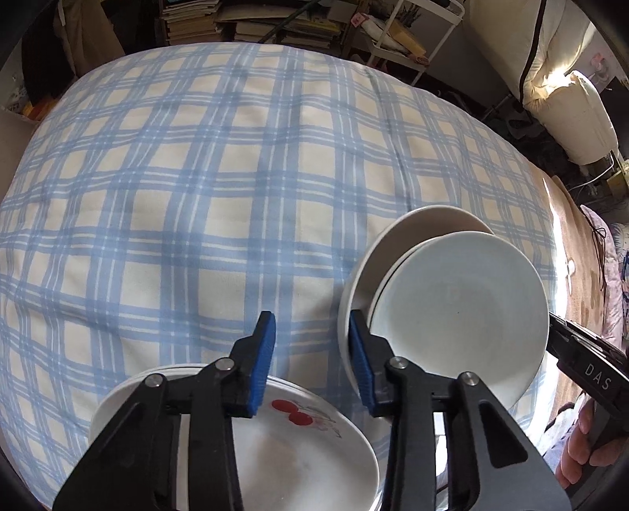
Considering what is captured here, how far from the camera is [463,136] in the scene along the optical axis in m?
0.247

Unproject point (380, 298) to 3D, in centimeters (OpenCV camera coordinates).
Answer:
(3.4, 2.1, 11.5)

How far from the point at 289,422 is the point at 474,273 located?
0.466 feet

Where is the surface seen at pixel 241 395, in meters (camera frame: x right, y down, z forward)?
(-0.023, 0.045, 0.067)

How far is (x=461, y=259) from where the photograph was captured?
0.384 ft

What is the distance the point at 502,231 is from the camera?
21.5 cm

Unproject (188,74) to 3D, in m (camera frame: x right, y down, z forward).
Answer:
(-0.134, -0.197, 0.182)

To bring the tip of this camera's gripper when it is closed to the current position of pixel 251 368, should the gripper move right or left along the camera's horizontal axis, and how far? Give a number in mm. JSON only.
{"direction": "left", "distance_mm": 21}

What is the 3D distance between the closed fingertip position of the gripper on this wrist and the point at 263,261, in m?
0.045

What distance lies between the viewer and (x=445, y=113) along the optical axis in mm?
253

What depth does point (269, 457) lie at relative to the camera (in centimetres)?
11.6

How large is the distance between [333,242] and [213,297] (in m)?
0.085

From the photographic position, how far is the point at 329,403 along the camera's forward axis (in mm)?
109

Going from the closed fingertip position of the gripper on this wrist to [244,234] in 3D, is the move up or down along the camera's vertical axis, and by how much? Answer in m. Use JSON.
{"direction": "up", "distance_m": 0.048}

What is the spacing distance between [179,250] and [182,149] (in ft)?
0.275

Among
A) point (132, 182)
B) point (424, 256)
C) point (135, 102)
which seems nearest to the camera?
point (424, 256)

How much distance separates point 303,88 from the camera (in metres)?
0.199

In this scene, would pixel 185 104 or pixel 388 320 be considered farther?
pixel 185 104

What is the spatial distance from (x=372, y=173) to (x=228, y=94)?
0.154 meters

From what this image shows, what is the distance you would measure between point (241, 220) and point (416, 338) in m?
0.131

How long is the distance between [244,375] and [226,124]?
0.187 metres

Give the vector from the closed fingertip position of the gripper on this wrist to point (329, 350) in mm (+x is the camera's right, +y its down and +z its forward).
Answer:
(12, 25, 16)

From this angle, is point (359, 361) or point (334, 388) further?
point (334, 388)

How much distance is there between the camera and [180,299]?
132 millimetres

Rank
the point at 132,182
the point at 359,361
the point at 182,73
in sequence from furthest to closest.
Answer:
1. the point at 182,73
2. the point at 132,182
3. the point at 359,361

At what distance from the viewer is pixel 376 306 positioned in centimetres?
11.5

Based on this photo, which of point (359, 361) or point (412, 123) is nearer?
point (359, 361)
